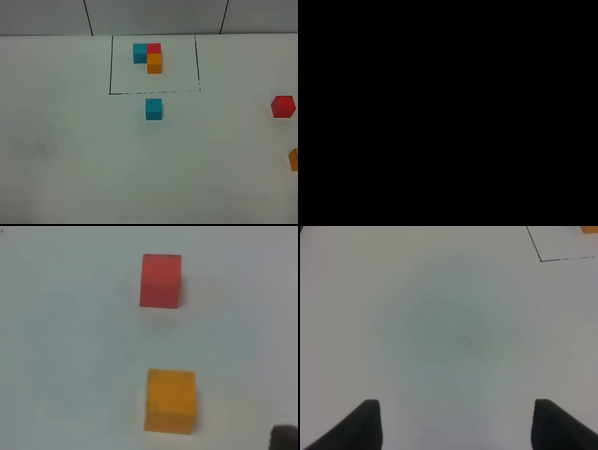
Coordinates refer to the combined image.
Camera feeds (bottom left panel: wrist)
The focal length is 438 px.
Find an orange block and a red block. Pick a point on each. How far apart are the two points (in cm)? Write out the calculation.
Orange block: at (169, 400), depth ~ 35.7 cm
Red block: at (160, 280), depth ~ 43.9 cm
Difference across the image ~ 10.9 cm
Depth difference = 43.9 - 35.7 = 8.2 cm
Total distance = sqrt(difference across the image**2 + depth difference**2) = sqrt(10.9**2 + 8.2**2) = 13.6 cm
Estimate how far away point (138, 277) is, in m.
0.496
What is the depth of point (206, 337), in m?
0.441
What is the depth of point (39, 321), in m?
0.456
